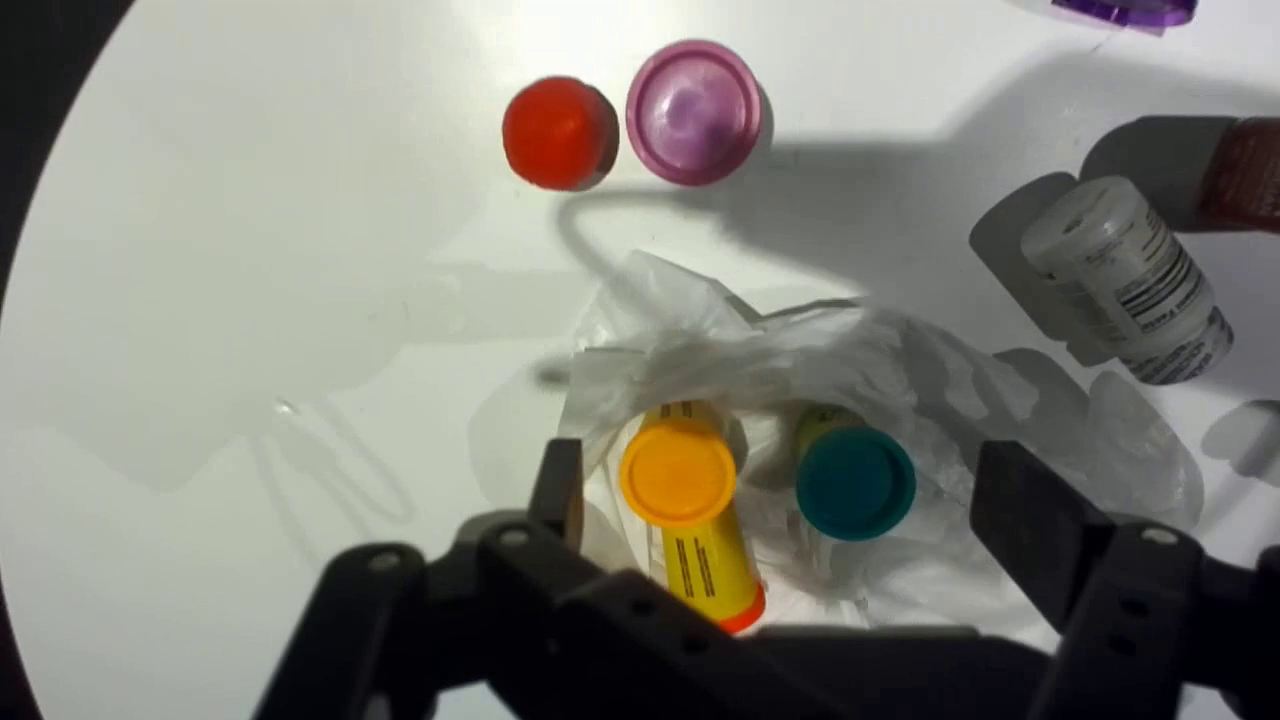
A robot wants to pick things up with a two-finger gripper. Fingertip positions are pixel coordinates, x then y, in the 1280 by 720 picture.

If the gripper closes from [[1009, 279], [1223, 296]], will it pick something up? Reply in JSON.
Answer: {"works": true}

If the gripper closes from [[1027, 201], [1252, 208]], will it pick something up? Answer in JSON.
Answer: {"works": false, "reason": "slips"}

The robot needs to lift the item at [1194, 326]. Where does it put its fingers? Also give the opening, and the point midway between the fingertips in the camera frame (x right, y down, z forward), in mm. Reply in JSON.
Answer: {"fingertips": [[1050, 334], [1187, 228]], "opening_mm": 67, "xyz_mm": [204, -35, 316]}

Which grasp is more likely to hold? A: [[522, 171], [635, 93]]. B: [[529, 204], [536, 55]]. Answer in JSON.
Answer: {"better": "B", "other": "blocked"}

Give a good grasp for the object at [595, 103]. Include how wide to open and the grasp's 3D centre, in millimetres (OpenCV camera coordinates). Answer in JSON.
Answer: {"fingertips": [[553, 53], [568, 212]], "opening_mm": 66, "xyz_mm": [-35, -99, 318]}

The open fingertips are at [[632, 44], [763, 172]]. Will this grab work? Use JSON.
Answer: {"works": true}

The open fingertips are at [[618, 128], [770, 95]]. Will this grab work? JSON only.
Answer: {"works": true}

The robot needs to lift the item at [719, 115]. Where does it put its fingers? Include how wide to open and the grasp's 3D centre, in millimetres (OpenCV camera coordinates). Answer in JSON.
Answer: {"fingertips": [[619, 164], [773, 66]], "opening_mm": 73, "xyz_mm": [22, -102, 301]}

